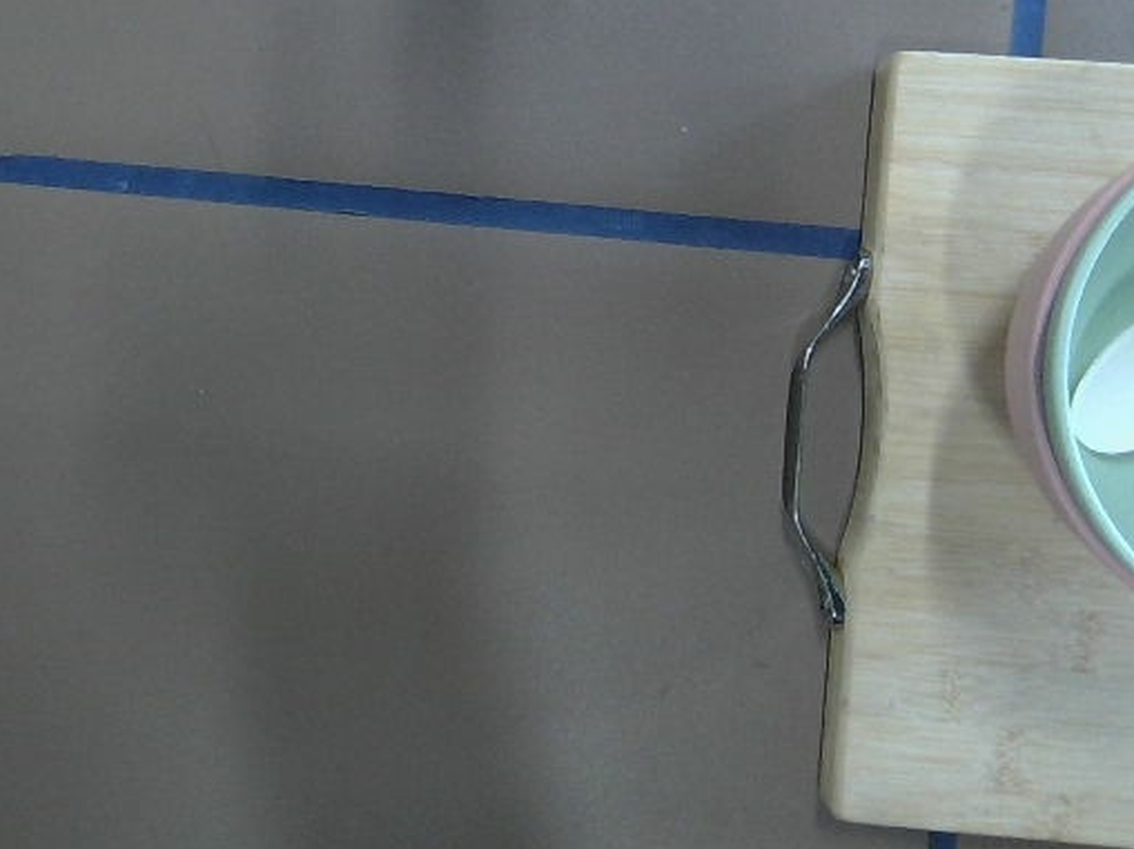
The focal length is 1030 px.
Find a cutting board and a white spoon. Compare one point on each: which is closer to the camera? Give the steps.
Cutting board: pixel (1003, 674), depth ~ 31.6 cm
White spoon: pixel (1121, 406), depth ~ 28.5 cm
Compare the depths: 28.5 < 31.6
Closer to the camera: white spoon
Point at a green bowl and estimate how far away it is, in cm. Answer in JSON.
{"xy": [1121, 272], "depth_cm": 28.6}
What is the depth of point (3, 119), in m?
0.350
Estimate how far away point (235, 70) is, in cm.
34.5
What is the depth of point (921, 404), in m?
0.318
